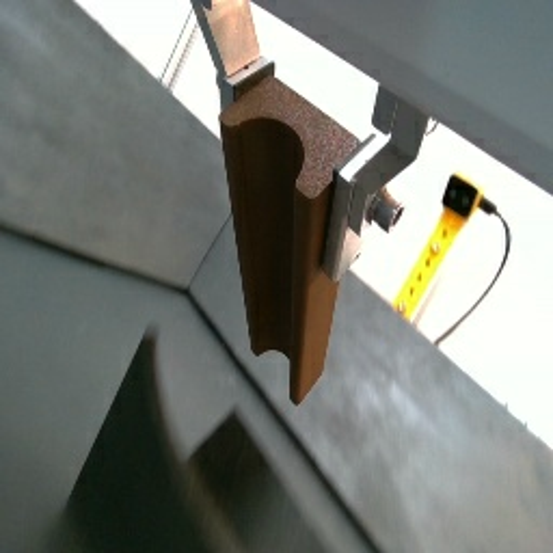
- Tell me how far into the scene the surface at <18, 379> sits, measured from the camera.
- approximately 19.2 centimetres
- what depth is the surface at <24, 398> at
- approximately 18.5 centimetres
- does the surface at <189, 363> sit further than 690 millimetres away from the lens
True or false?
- false
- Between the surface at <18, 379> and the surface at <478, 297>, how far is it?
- approximately 53.4 centimetres
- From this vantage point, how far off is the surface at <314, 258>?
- approximately 13.0 centimetres
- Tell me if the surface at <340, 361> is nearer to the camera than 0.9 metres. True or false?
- true
